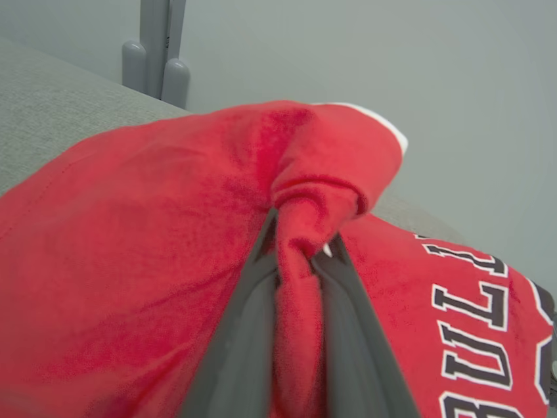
estimated depth of the surface at x=25, y=173 (mm): 177
more distant: the surface at x=23, y=48 or the surface at x=481, y=81: surface at x=481, y=81
the surface at x=519, y=400 vs the surface at x=37, y=14 closest: surface at x=519, y=400
Euclidean distance the surface at x=519, y=400 to the surface at x=481, y=81 (mm): 418
d(the surface at x=23, y=48, the surface at x=37, y=14) (mm): 340
